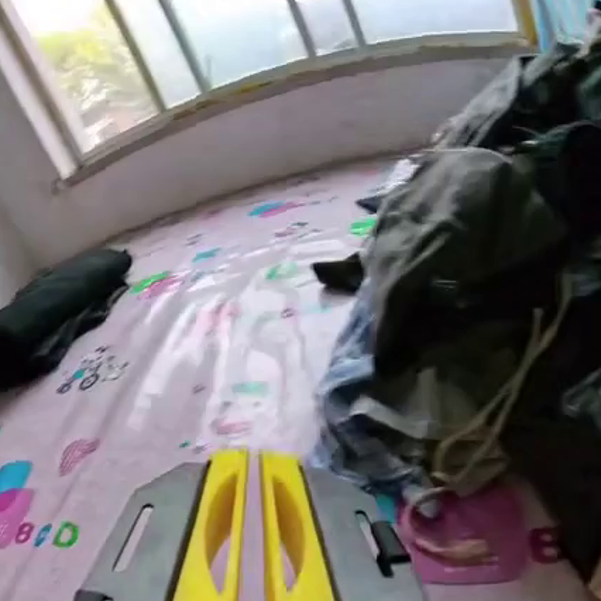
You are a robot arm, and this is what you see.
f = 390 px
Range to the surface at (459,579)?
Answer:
Around 0.262 meters.
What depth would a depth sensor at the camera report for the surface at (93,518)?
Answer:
Around 0.417 meters.
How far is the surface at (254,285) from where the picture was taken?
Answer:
Around 0.960 meters.
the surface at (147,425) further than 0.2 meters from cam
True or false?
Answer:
True.
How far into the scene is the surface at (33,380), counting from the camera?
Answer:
Around 0.956 meters.
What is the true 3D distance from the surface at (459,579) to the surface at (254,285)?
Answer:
Around 0.785 meters.
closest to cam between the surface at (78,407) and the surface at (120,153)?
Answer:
The surface at (78,407).
